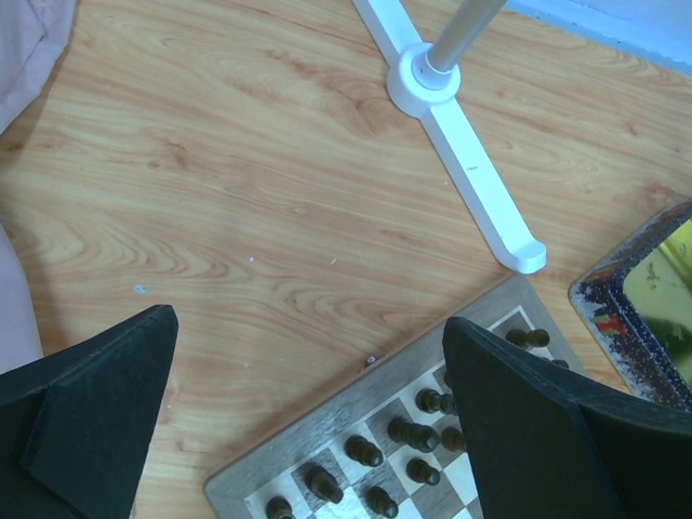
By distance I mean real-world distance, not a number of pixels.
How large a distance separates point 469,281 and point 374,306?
0.289 ft

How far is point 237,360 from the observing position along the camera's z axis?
0.331 metres

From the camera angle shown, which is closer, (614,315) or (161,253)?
(161,253)

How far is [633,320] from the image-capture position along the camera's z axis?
0.381m

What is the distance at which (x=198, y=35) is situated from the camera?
0.374m

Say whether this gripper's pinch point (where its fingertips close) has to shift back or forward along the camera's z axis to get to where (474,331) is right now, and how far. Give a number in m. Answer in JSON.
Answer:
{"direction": "back", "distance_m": 0.022}

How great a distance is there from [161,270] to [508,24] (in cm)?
40.5

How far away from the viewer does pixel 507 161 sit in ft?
1.436

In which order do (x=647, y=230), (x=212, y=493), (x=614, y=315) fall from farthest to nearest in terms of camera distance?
(x=647, y=230), (x=614, y=315), (x=212, y=493)

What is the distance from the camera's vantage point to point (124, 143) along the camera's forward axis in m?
0.338

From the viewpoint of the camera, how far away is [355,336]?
0.361 meters

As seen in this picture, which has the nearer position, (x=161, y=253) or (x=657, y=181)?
(x=161, y=253)

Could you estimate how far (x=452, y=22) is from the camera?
0.345 m

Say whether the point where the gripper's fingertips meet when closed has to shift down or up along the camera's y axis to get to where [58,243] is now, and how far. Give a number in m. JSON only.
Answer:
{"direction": "up", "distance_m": 0.031}

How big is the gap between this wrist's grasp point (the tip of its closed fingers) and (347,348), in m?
0.215

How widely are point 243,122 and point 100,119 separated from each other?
0.108 meters

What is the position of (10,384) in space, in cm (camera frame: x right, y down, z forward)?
(-6.2, 2.3, 8.0)

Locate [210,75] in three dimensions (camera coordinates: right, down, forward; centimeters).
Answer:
(-11.0, -14.9, 37.0)

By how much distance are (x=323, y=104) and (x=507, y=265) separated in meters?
0.205

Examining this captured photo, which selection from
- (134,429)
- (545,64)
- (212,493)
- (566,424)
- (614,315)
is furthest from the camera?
(545,64)

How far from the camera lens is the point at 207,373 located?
0.323 meters

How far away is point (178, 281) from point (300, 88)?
0.190 m

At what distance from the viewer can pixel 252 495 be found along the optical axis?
292mm

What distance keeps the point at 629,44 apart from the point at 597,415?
1.867 ft

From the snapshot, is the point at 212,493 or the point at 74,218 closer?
the point at 212,493

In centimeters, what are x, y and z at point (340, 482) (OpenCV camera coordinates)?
(-0.5, 15.0, 31.1)

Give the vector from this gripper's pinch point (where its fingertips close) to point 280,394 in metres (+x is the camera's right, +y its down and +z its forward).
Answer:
(-0.036, 0.078, 0.187)
